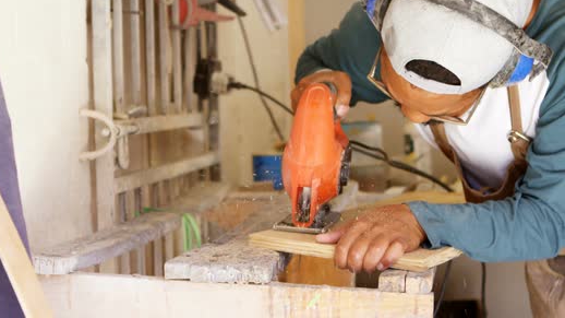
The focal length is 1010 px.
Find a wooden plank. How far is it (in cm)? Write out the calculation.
Location: (327, 249)
Edge pixels: (249, 240), (460, 254)
Size in pixels = √((460 − 249)² + (254 − 240)²) = 211 px
Real size ≈ 28.2 cm
Distance from the camera = focal length × real size / size in pixels = 1010 × 28.2 / 211 = 135.0 cm
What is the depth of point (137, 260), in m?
1.78
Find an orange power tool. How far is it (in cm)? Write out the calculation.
Location: (314, 162)
Edge pixels: (308, 232), (322, 83)
Size in pixels = √((322 − 308)² + (232 − 83)²) = 150 px
Real size ≈ 21.5 cm
Distance from the camera = focal length × real size / size in pixels = 1010 × 21.5 / 150 = 144.8 cm
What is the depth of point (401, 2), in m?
1.37
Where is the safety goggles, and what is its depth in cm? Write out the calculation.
Location: (435, 118)
Edge pixels: (368, 74), (470, 119)
Size in pixels = √((470 − 368)² + (119 − 74)²) = 111 px
Real size ≈ 16.6 cm
Distance from the camera = focal length × real size / size in pixels = 1010 × 16.6 / 111 = 151.0 cm
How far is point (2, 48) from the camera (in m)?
1.31
